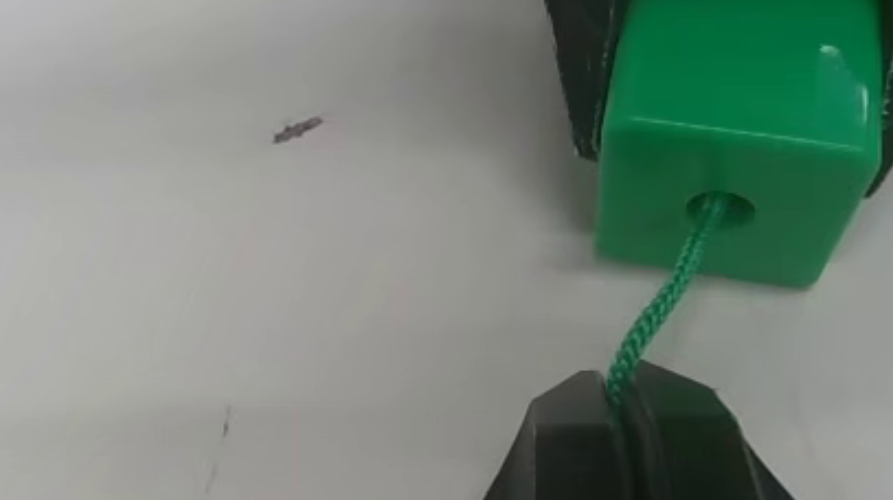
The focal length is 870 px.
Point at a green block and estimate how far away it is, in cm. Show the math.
Pixel: (747, 66)
Opposite edges: (612, 92), (879, 128)
Size in pixels = sqrt((879 - 612)**2 + (128 - 92)**2) = 269 px
Real size ~ 2.7 cm
Distance from the camera = focal length * real size / size in pixels = 870 * 2.7 / 269 = 8.7 cm
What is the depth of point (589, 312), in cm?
10.8
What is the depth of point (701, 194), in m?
0.095
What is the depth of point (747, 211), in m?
0.097
